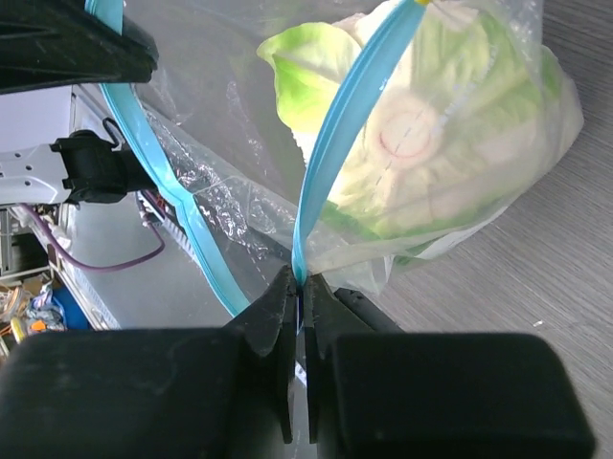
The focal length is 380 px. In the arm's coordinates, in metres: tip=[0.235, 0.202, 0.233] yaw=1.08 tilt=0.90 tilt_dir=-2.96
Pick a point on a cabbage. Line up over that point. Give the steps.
Cabbage: pixel (463, 131)
Spot straight below the gripper: (362, 249)
Gap right in the image ≈ 0.039 m
Gap up in the image ≈ 0.057 m
Image right, in the arm's axes = (cos(yaw), sin(yaw)) = (cos(1.08), sin(1.08)) = (0.471, 0.882)
Image up, in the arm's axes = (-sin(yaw), cos(yaw)) = (-0.882, 0.471)
Move = gap right × image right + gap up × image up = 0.039 × (0.471, 0.882) + 0.057 × (-0.882, 0.471) = (-0.032, 0.061) m
Goal = tip + move = (0.235, 0.202) + (-0.032, 0.061) = (0.203, 0.263) m
Distance to move = √((-0.032)² + 0.061²) = 0.069 m
Lined up to begin with (within 0.02 m)? 0.069 ≥ 0.02, so no
